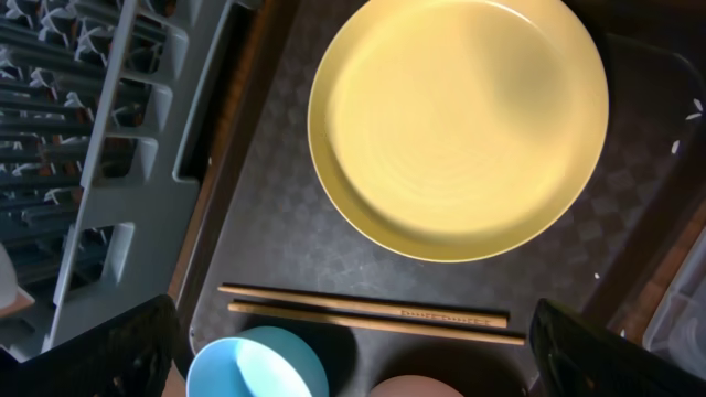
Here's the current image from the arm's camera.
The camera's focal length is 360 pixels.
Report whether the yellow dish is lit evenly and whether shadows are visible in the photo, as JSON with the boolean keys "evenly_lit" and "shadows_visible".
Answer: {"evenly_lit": false, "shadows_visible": true}
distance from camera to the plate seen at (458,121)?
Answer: about 24.2 centimetres
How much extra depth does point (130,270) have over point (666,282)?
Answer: about 8.2 centimetres
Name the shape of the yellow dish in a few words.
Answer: Round, with a raised rim
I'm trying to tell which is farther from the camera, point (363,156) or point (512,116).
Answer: point (363,156)
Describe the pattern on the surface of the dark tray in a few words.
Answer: A faint checkered pattern
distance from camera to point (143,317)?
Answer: about 8.1 centimetres
